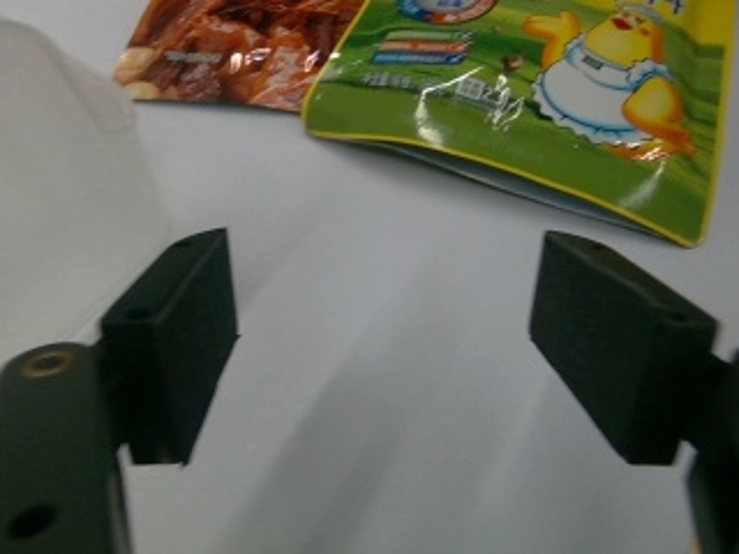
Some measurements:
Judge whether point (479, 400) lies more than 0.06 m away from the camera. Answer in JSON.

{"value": true}

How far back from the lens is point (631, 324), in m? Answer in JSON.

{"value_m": 0.081}

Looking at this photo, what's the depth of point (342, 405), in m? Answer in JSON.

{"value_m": 0.146}

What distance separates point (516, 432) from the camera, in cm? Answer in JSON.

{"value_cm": 14.1}

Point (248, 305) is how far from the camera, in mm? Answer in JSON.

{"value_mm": 163}

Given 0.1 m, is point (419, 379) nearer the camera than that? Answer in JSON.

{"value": false}

